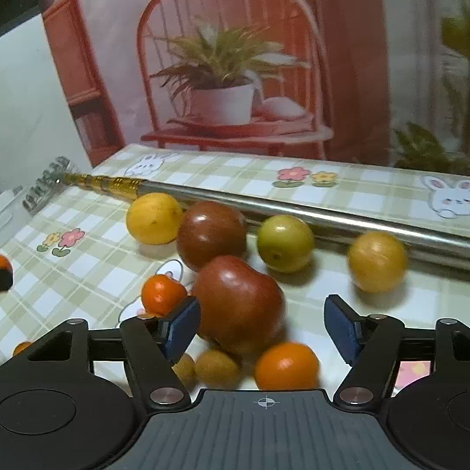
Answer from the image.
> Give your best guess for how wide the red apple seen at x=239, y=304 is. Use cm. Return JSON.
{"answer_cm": 6.4}
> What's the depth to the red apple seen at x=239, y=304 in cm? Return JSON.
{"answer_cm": 19.1}
